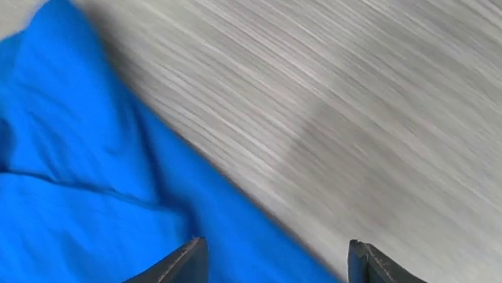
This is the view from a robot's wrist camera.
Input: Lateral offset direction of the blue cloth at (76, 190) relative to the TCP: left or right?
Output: Left
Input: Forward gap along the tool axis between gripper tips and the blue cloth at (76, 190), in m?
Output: 0.076 m
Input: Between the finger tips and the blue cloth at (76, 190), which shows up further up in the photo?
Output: The blue cloth at (76, 190)
